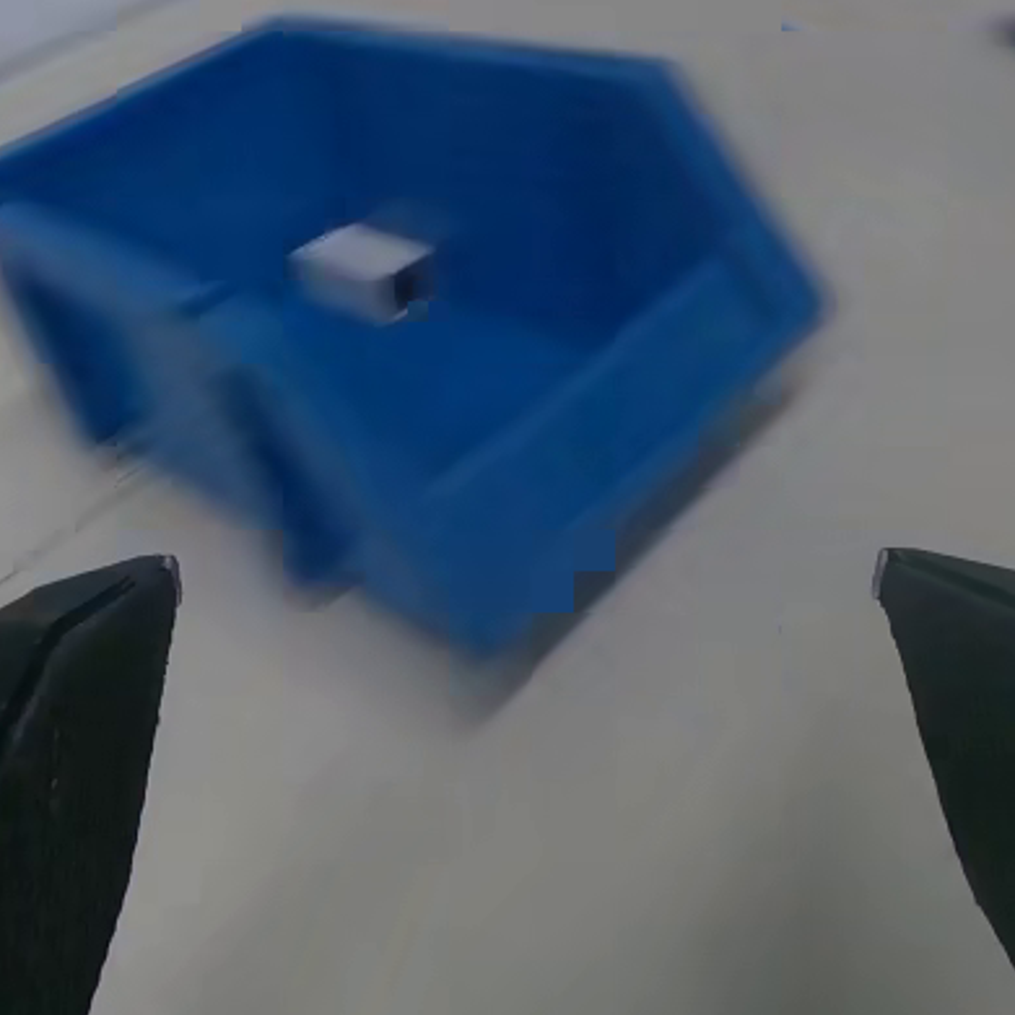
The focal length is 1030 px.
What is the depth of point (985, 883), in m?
0.081
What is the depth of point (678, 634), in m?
0.204
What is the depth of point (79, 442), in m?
0.291
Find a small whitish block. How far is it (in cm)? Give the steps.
Location: (364, 271)
Edge pixels: (347, 311), (372, 226)
Size in pixels = sqrt((372 - 347)**2 + (311 - 226)**2) = 89 px
Real size ~ 2.8 cm
Depth = focal length * real size / size in pixels = 1030 * 2.8 / 89 = 32.4 cm
